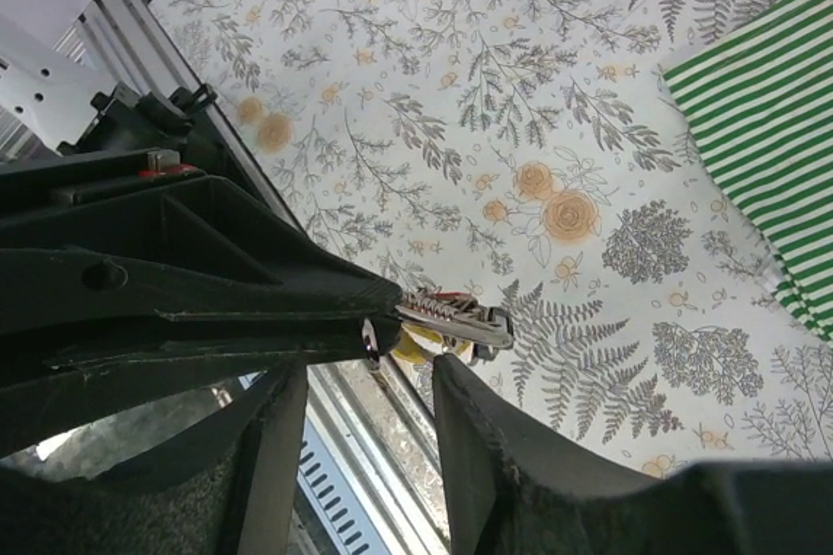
How far ahead along the tool axis is the green-and-white striped cloth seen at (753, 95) from the TCP in inches? Digits only.
10.5
Exercise: find the lateral displacement from the fingertips to the green-and-white striped cloth. (in inches) Digits only. Positive means right.
10.2
